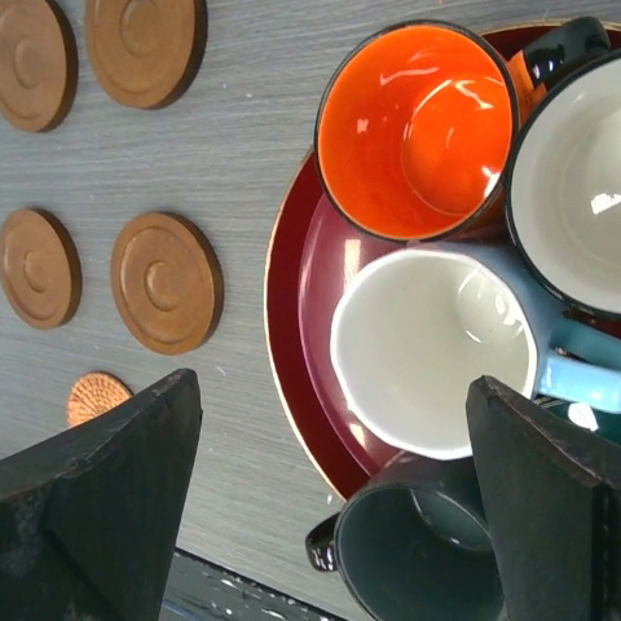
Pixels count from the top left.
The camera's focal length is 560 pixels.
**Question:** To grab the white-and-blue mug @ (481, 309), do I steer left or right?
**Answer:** Confirmed: right.

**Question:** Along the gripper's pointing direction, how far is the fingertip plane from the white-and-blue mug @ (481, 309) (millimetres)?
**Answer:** About 115 millimetres.

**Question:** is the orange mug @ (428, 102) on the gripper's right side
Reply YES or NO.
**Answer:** YES

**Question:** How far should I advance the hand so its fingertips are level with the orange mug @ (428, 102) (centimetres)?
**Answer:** I'd say 19.3 centimetres.

